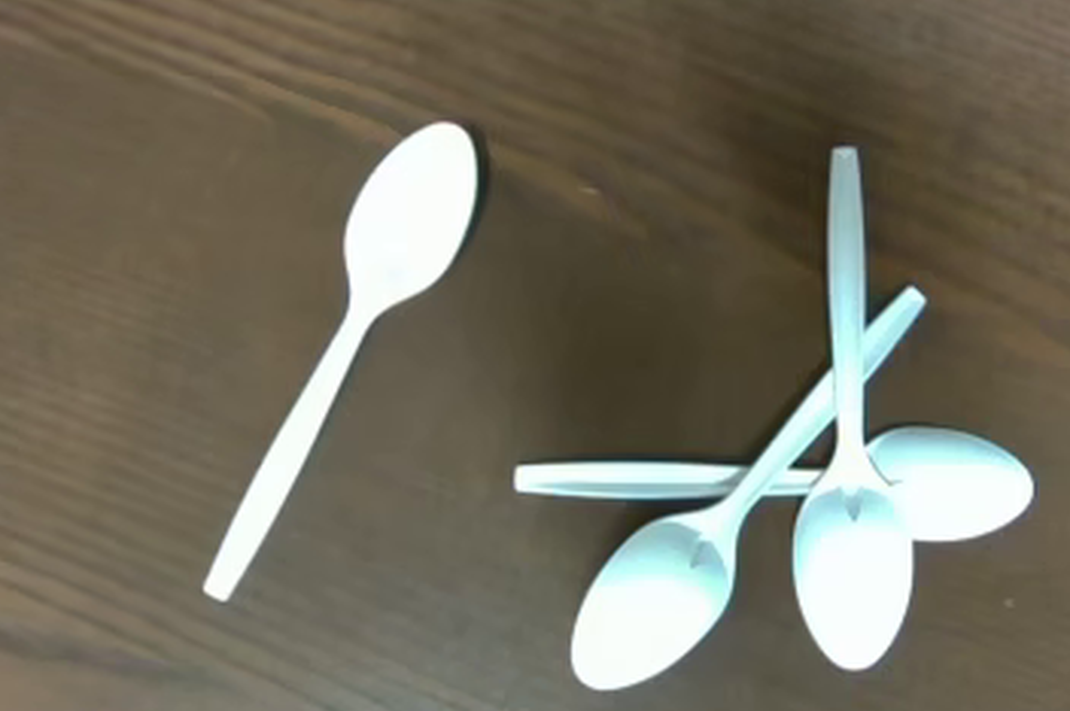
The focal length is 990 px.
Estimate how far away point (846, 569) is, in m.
0.303
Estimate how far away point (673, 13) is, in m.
0.353
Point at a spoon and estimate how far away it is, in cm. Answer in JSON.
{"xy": [408, 217], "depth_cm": 32.3}
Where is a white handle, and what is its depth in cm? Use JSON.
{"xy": [275, 478], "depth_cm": 31.6}
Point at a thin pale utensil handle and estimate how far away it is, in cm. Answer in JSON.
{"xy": [895, 320], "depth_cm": 33.0}
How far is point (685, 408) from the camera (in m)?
0.325
